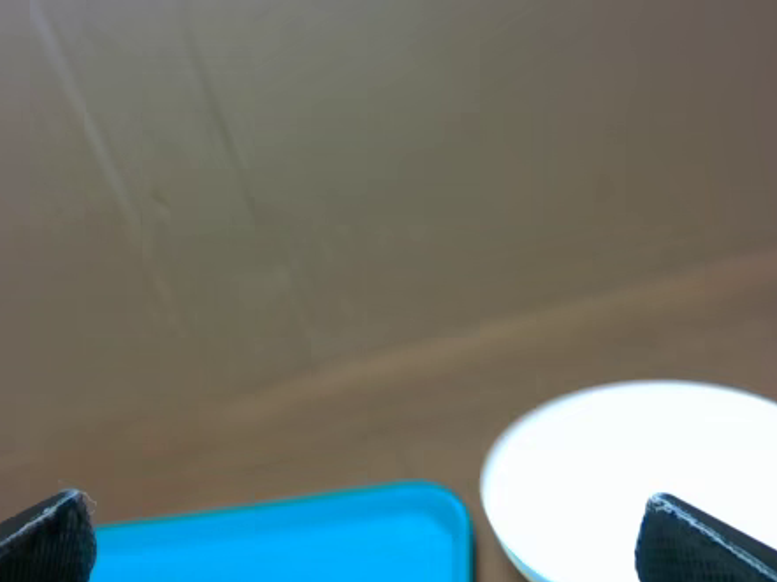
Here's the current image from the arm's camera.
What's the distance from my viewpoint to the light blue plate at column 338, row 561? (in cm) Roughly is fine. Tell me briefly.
Close to 36 cm.
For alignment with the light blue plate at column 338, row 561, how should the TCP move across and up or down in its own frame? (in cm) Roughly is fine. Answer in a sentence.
Go 2 cm left and 22 cm down.
